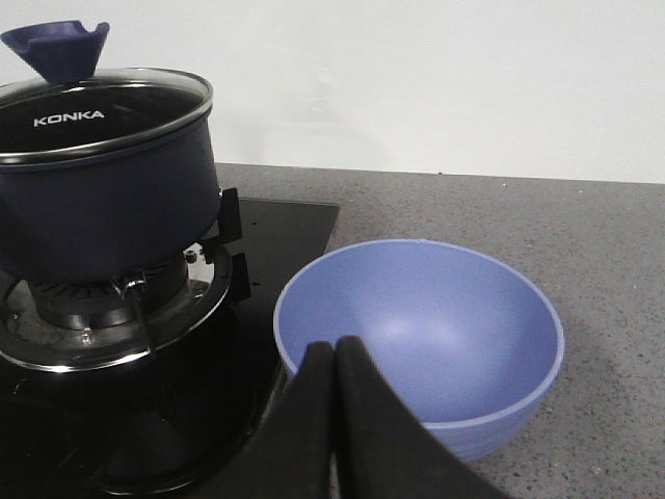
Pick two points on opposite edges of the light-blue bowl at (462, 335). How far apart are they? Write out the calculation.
Real span ≈ 14.7 cm
Opposite edges: (300, 271), (545, 392)
Span in pixels = √((545 - 300)² + (392 - 271)²) = 273 px
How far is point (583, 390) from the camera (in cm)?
31.6
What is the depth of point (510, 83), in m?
0.542
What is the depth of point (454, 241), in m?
0.467
